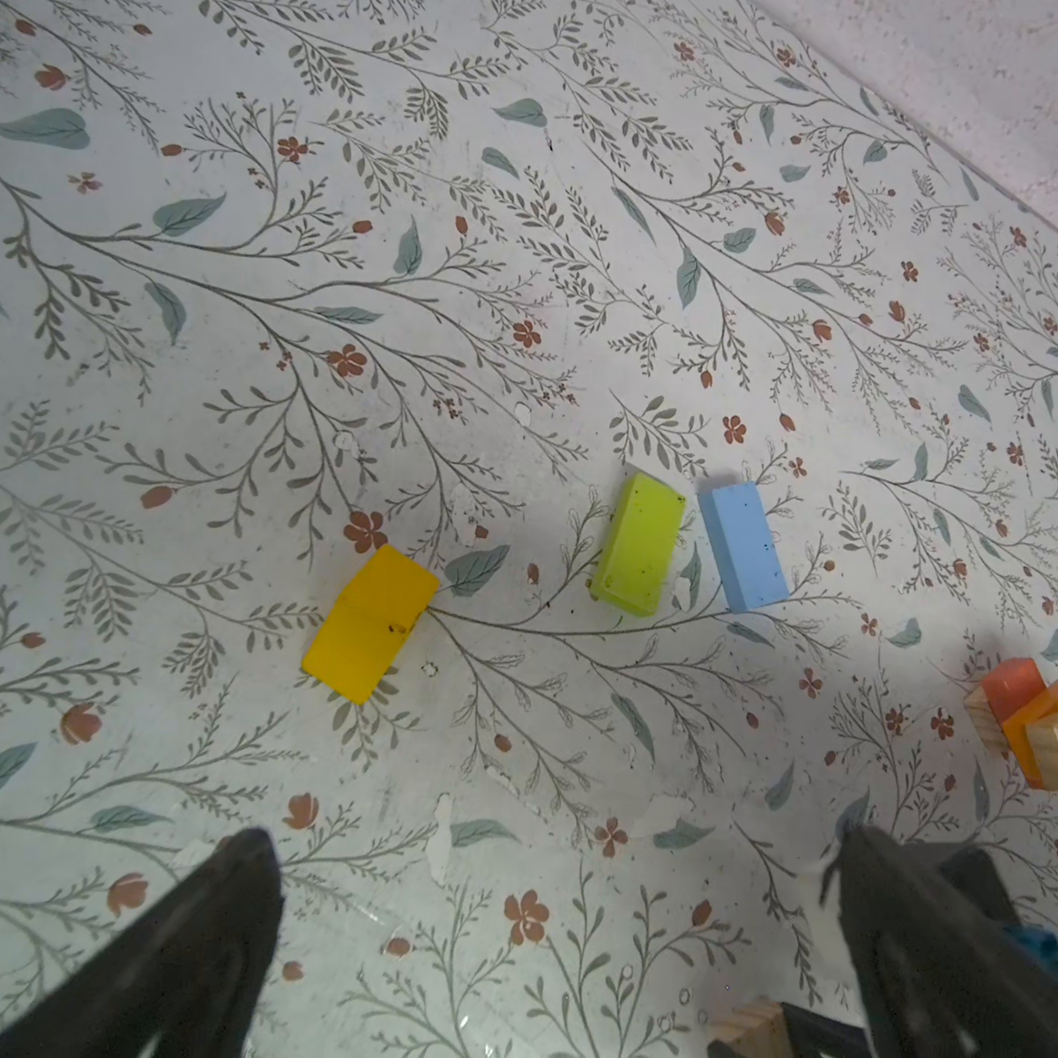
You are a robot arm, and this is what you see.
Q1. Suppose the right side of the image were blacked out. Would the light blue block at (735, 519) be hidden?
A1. yes

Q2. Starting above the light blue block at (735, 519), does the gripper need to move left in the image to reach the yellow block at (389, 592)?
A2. yes

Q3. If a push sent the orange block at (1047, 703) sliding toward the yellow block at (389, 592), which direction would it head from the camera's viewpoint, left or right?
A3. left

